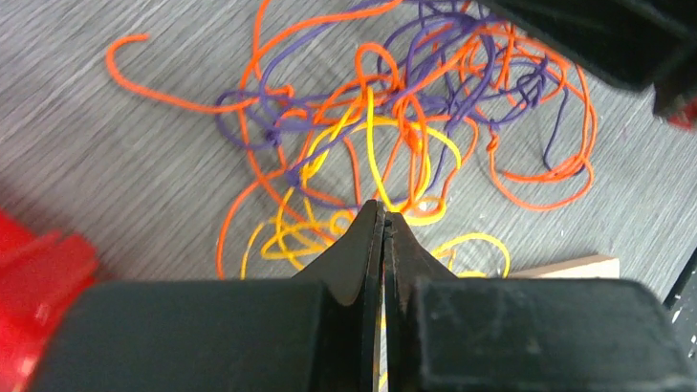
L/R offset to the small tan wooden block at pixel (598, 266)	Right 12.5 cm
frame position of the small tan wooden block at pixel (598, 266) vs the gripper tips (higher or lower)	Lower
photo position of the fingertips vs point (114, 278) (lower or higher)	Higher
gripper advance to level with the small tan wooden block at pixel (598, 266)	2.8 cm
